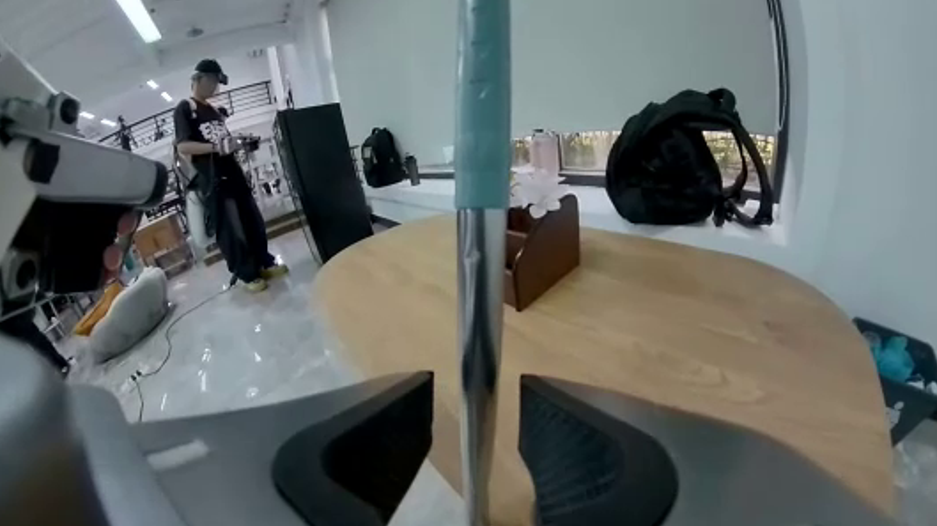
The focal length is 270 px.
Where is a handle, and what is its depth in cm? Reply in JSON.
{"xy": [479, 241], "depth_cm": 7.9}
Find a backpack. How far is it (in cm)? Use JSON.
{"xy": [679, 162], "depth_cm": 53.5}
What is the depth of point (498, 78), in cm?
6.9
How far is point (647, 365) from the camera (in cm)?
22.5
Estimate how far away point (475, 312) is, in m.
0.084
